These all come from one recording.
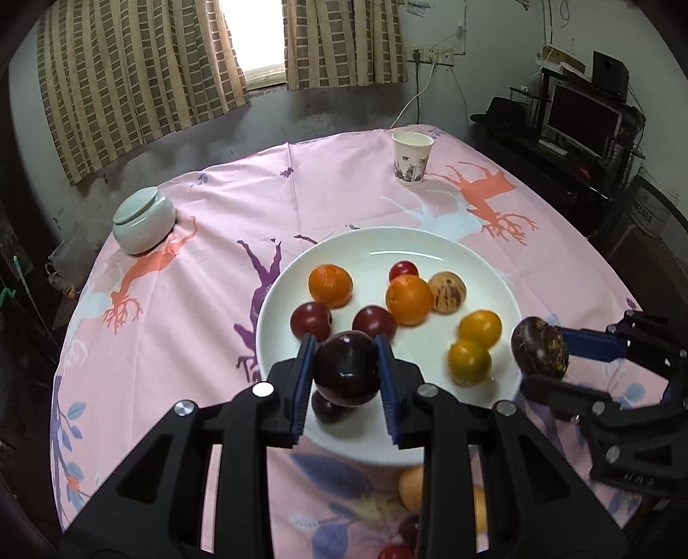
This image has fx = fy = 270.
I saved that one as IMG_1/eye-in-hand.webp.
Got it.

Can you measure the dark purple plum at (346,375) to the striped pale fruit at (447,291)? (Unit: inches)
It comes to 6.7 inches.
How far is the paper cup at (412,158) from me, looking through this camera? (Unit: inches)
15.5 inches, roughly.
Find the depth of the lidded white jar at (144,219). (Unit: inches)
Roughly 14.0 inches.
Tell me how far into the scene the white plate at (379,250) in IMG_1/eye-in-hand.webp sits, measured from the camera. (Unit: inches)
12.2 inches from the camera.
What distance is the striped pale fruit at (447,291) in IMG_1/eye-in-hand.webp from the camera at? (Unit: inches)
9.3 inches.
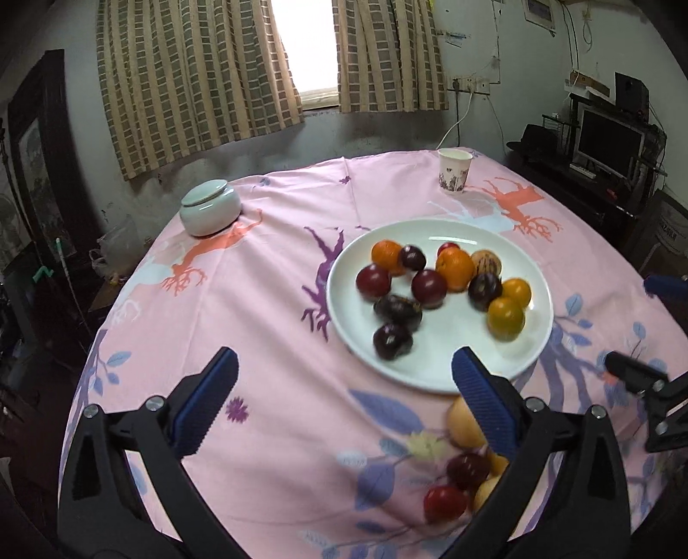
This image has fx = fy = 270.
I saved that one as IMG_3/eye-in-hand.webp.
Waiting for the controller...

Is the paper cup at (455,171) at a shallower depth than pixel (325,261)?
nope
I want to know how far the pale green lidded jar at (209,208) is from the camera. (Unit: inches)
Approximately 17.9 inches.
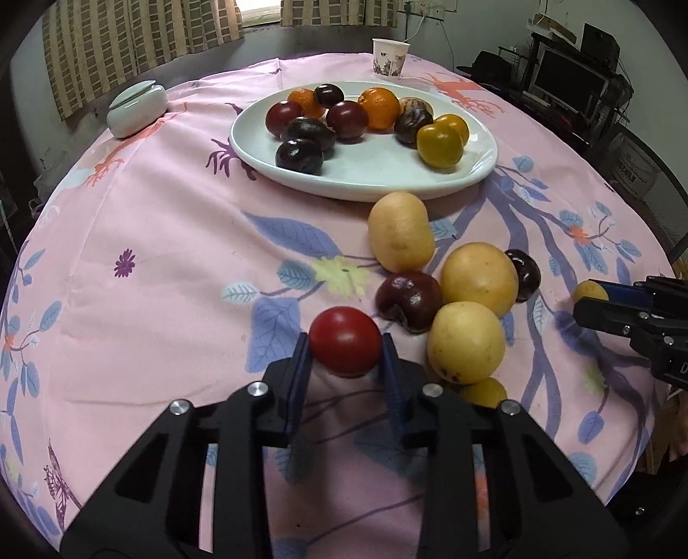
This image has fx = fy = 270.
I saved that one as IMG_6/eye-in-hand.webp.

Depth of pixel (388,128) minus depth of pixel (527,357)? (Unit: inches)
Depth difference is 5.2 inches.
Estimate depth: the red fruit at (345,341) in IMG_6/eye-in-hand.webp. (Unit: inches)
Looks like 4.1 inches.
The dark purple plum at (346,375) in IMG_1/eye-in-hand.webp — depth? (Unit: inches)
Roughly 3.9 inches.
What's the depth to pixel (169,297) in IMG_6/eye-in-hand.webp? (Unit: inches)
About 5.5 inches.
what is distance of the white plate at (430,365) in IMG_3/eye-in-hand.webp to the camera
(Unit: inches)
8.8 inches from the camera.
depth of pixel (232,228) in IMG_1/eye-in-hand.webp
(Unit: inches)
About 15.3 inches.
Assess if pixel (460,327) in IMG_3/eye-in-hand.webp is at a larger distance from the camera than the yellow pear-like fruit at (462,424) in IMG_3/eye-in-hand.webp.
yep
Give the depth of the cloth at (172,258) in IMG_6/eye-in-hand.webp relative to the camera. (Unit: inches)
Close to 6.2 inches.
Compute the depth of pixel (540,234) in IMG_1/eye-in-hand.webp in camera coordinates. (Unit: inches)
It's about 12.5 inches away.
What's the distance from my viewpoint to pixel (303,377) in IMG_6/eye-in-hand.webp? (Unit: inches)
Approximately 3.7 inches.
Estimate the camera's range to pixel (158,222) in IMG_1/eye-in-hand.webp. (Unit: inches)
About 14.9 inches from the camera.
